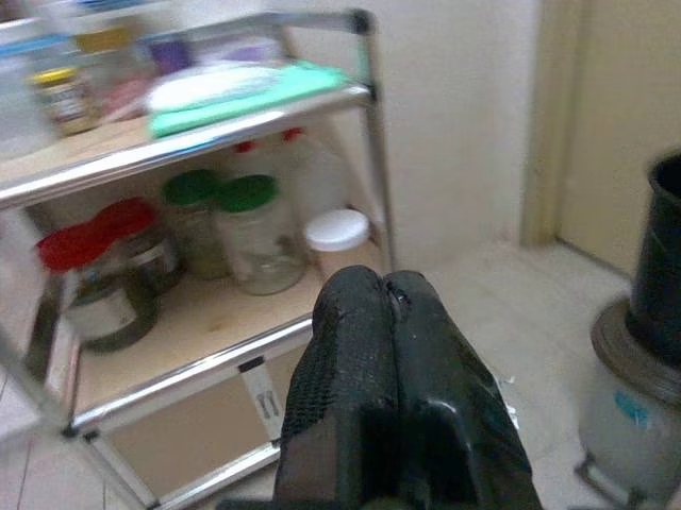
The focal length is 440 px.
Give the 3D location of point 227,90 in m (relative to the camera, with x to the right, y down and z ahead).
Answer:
(-0.151, -0.213, 0.559)

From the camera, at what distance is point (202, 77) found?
0.57 metres

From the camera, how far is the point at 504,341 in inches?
40.27

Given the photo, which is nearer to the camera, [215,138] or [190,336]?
[215,138]

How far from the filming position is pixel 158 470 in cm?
72.2

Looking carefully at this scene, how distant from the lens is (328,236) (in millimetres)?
712

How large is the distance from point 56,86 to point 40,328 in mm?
357

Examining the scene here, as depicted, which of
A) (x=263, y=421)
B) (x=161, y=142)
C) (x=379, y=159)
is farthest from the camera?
(x=263, y=421)

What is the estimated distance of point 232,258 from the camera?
76.4cm

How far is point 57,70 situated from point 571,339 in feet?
3.62

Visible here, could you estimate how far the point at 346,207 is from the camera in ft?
2.60

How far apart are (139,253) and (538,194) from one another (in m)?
1.01

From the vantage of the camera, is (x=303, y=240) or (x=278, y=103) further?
(x=303, y=240)

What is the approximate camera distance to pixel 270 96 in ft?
1.86

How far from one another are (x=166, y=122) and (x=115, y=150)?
0.07m

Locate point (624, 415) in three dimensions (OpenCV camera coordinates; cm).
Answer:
(44.9, 25.9, 69.1)

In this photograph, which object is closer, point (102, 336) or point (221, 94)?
point (221, 94)

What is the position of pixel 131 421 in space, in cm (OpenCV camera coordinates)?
(-32.1, 25.2, 65.0)

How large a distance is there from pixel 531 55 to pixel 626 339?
0.71m

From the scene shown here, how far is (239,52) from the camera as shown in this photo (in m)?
0.73

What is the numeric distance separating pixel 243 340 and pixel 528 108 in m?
0.90

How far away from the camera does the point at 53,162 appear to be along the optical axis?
527mm

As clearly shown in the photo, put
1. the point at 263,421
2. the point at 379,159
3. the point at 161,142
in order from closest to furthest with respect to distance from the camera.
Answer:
the point at 161,142 → the point at 379,159 → the point at 263,421
